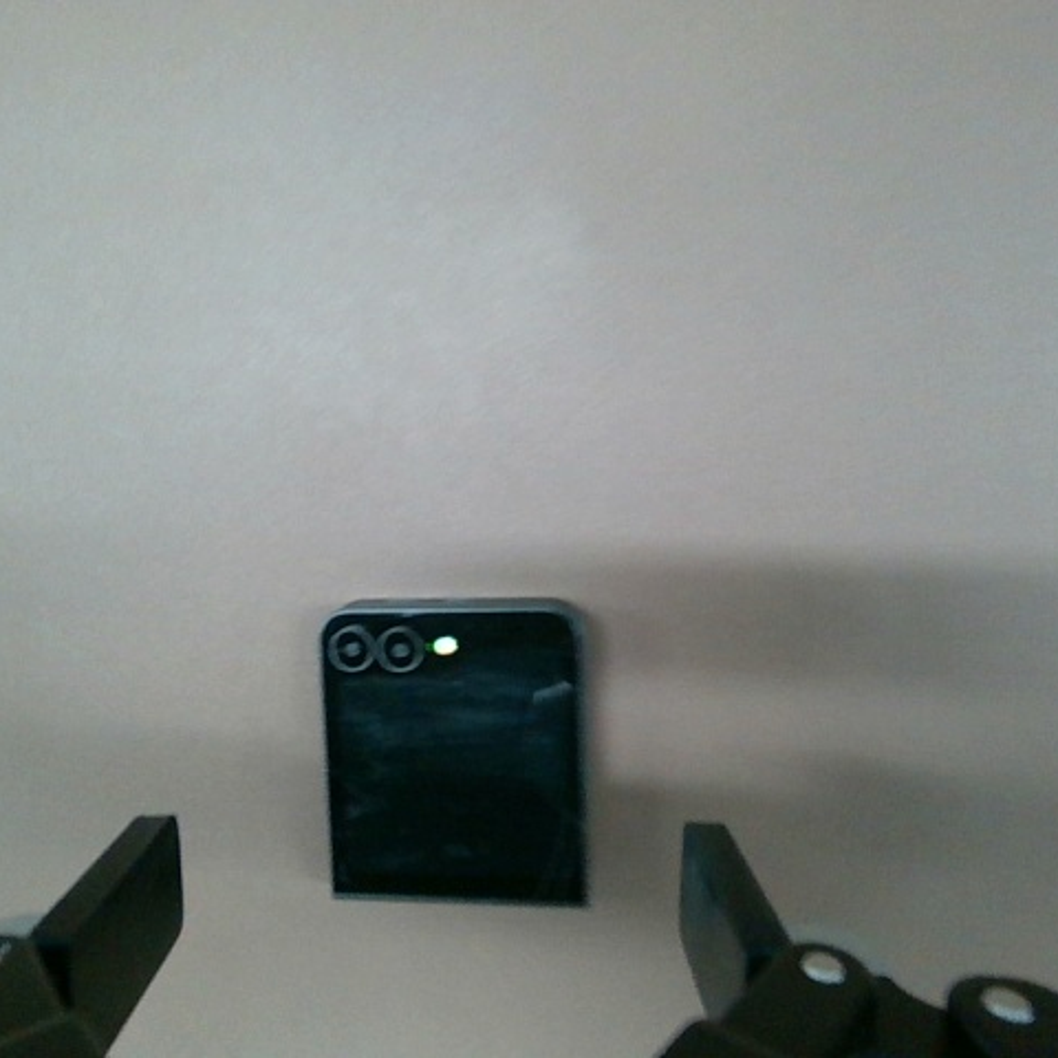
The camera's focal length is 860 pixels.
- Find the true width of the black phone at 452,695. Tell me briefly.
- About 7cm.
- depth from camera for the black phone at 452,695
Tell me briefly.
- Around 23cm.
